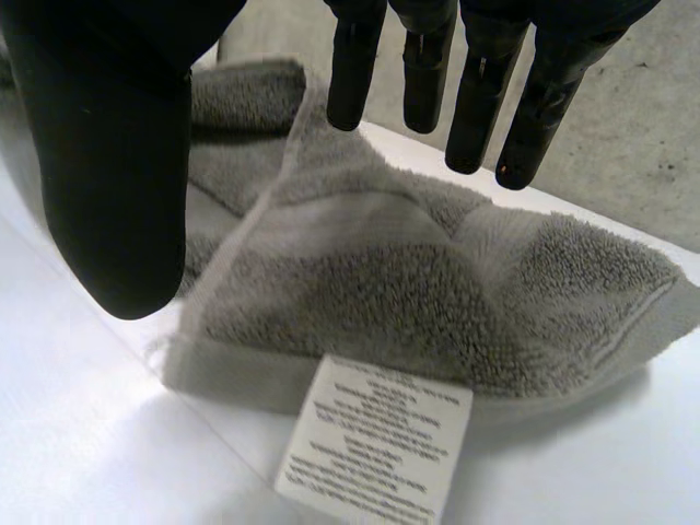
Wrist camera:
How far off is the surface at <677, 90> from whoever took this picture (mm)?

461 millimetres

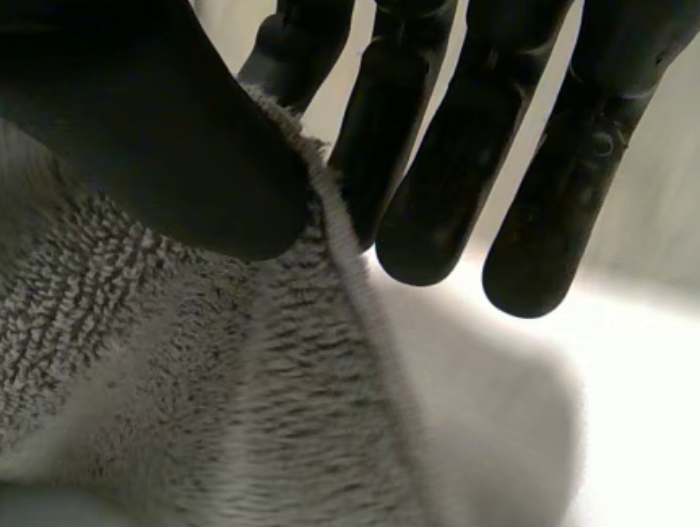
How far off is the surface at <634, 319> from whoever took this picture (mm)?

574 millimetres

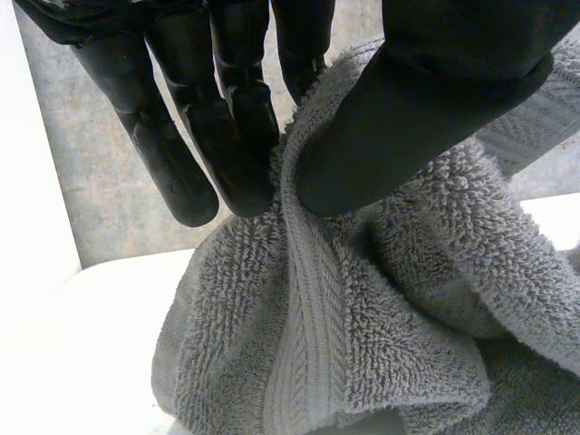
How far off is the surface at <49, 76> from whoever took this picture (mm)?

572 millimetres

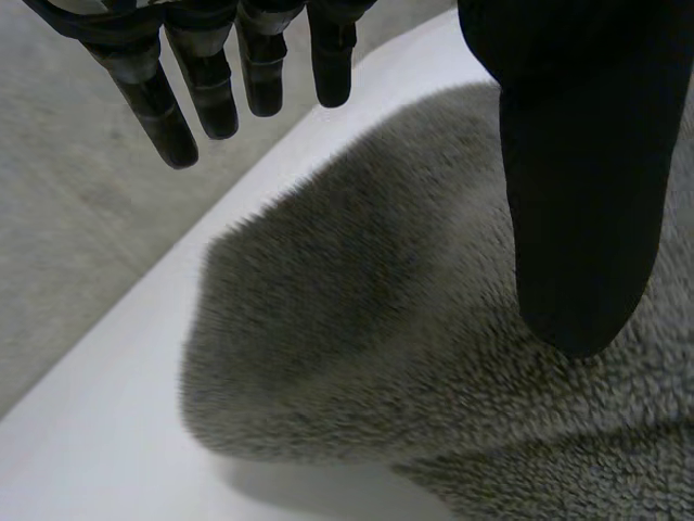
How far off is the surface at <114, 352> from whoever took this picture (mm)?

434 millimetres

